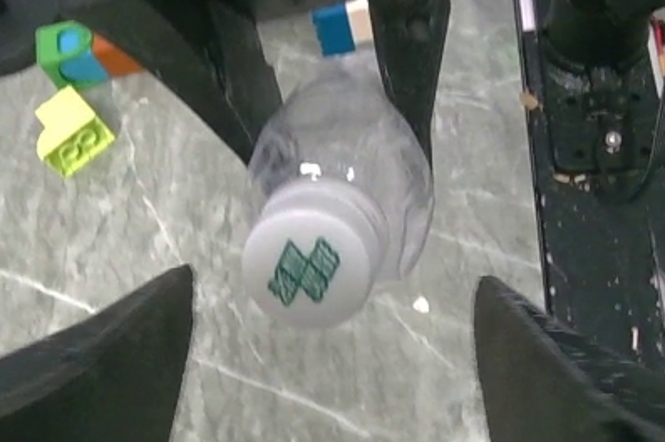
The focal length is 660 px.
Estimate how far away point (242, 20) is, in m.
0.220
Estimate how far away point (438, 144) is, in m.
0.441
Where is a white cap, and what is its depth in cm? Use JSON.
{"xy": [315, 248], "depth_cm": 14.1}
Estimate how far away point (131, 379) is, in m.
0.108
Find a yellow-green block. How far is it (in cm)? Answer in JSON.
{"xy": [77, 136], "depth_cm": 46.1}
